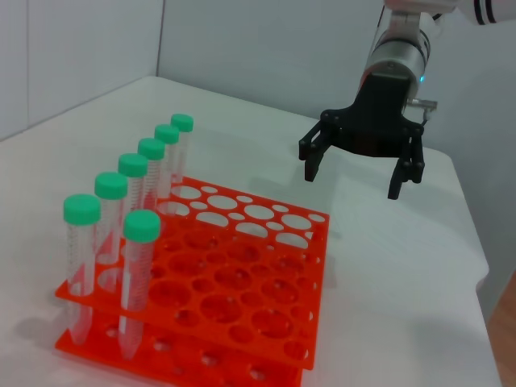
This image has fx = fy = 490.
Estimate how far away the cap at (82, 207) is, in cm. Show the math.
Physical size ≈ 1.9 cm
Edge pixels: (82, 194), (82, 225)
Size in pixels = 225 - 194 = 31 px
Depth = focal length · physical size / size in pixels = 490 · 1.9 / 31 = 30.0 cm
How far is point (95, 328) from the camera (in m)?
0.354
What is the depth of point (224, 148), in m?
0.714
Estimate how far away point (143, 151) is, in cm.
38.0
